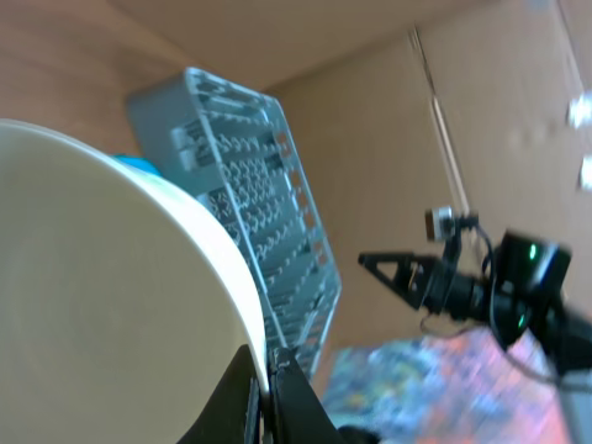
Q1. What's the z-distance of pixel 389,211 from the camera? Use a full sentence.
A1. In this image, the depth of pixel 389,211 is roughly 1096 millimeters.

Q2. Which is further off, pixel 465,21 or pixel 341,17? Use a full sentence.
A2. From the camera's viewpoint, the farther of pixel 465,21 and pixel 341,17 is pixel 465,21.

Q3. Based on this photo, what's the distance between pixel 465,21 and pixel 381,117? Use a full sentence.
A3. The vector from pixel 465,21 to pixel 381,117 has a length of 294 millimeters.

